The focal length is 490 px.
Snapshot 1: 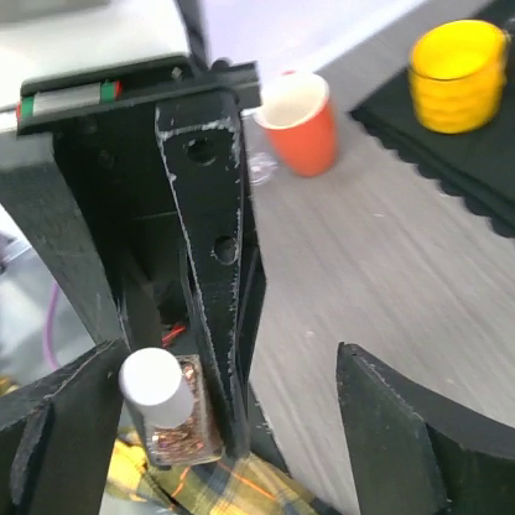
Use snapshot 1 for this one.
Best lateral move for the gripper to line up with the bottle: left.
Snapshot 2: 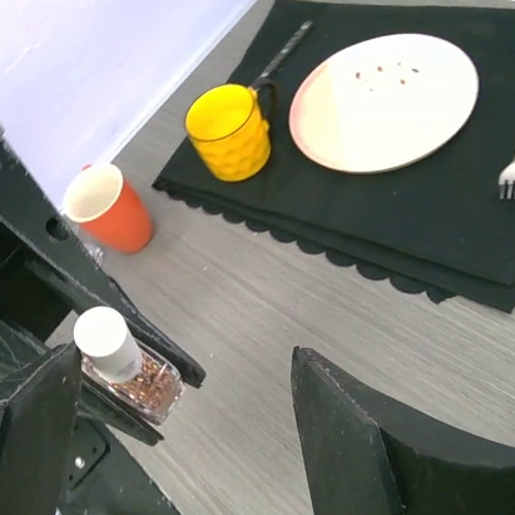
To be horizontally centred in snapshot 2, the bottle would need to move right.
